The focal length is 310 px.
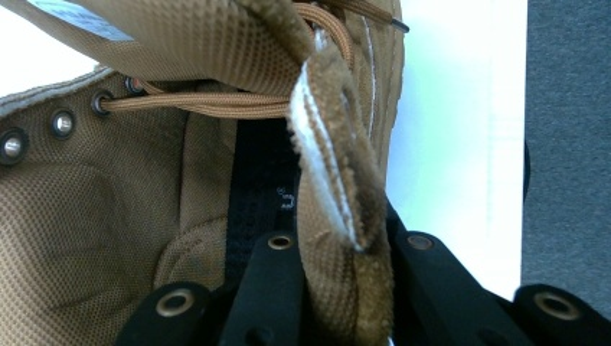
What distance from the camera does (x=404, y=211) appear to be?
275 millimetres

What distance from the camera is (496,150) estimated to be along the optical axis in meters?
0.269

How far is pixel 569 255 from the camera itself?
905mm

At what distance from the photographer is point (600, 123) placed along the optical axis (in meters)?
0.883

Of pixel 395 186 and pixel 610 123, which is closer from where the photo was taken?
pixel 395 186

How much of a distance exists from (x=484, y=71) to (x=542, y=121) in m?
0.848

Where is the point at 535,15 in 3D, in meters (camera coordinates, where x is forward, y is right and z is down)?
(0.916, 0.678, -0.464)

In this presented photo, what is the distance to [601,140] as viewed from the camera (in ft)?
2.895

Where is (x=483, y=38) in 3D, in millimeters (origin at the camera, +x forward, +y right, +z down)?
(266, 153, -115)

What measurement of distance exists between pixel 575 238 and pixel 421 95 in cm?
96.3

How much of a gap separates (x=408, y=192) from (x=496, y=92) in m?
0.115

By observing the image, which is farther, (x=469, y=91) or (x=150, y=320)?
(x=469, y=91)

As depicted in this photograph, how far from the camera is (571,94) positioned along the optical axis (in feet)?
2.943

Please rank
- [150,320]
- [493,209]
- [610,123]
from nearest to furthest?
[150,320] → [493,209] → [610,123]

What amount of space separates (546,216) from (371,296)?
1.106 meters

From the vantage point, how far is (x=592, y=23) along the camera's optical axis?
88.7 cm

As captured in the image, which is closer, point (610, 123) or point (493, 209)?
point (493, 209)

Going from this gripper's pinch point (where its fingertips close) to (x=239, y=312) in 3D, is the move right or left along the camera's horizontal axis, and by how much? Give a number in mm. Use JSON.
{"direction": "left", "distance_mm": 20}

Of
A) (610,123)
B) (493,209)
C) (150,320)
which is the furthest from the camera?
(610,123)

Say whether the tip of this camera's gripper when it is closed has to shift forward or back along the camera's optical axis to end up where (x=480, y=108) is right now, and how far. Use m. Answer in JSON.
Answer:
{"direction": "forward", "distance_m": 0.153}

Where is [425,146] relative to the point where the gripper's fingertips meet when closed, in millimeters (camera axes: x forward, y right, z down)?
(159, 96, -29)

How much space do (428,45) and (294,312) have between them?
10.93 inches

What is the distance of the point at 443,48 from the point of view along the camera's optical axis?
0.270 m

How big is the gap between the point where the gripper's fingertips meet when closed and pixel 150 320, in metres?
0.070

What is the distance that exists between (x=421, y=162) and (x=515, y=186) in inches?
3.19

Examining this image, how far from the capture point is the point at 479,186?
0.869 ft

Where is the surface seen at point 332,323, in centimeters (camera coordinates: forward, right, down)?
(6.3, 0.5, 3.1)
